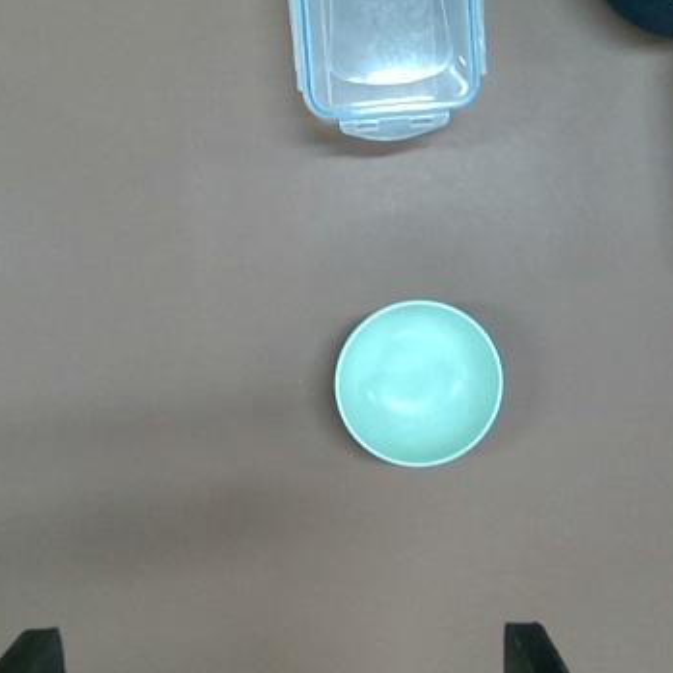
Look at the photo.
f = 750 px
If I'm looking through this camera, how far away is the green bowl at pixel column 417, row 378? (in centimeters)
64.0 centimeters
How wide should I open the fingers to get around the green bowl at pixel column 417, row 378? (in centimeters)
13.6 centimeters
